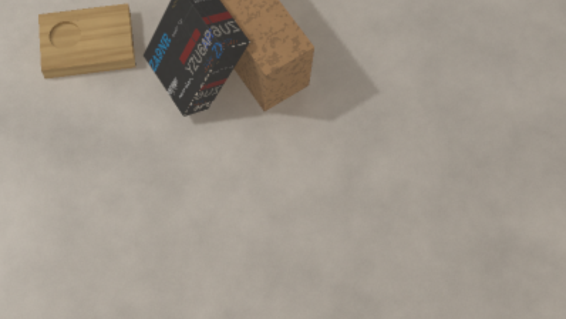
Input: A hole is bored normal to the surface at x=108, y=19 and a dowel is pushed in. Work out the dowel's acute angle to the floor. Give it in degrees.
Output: 90 deg
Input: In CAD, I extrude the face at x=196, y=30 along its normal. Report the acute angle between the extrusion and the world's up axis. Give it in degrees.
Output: 62 deg
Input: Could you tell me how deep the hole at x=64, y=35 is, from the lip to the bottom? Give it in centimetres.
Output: 0.4 cm
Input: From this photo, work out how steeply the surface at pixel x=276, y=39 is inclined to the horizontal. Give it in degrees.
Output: 0 deg
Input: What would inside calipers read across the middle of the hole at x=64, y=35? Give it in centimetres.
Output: 2.2 cm
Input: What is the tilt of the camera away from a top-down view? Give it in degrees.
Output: 20 deg
